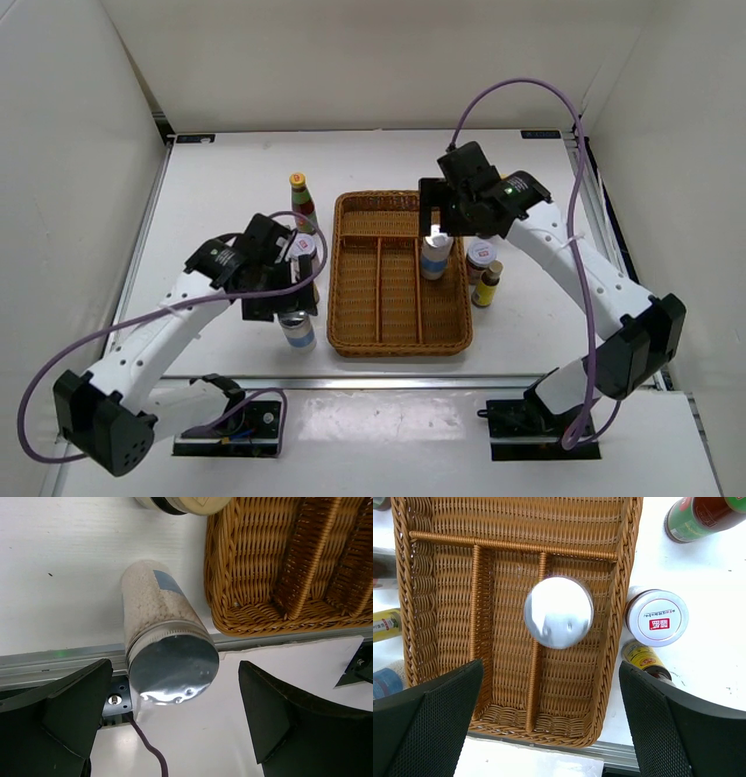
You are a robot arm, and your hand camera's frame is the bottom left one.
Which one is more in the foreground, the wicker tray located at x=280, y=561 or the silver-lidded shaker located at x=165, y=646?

Out of the wicker tray located at x=280, y=561 and the silver-lidded shaker located at x=165, y=646, closest to the camera is the silver-lidded shaker.

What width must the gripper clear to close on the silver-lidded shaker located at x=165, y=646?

A grasp on the silver-lidded shaker located at x=165, y=646 requires a jaw opening of about 53 millimetres.

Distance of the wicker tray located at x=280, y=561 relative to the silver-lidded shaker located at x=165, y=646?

distance from the silver-lidded shaker located at x=165, y=646 to the wicker tray located at x=280, y=561 is roughly 217 millimetres

